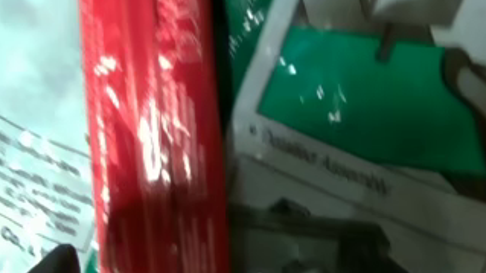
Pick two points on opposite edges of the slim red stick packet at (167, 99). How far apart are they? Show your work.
True size ≈ 2.6 cm
Opposite edges: (87, 105), (214, 97)
Size in pixels = √((214 − 87)² + (105 − 97)²) = 127 px
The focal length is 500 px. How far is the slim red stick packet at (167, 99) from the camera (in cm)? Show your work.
Distance = focal length × true size ÷ size in pixels = 500 × 2.6 ÷ 127 = 10.2 cm
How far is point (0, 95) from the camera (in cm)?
12.1
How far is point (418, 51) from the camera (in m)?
0.090
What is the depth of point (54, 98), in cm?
11.6
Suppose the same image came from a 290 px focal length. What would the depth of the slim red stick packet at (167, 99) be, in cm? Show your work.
Distance = focal length × true size ÷ size in pixels = 290 × 2.6 ÷ 127 = 5.9 cm
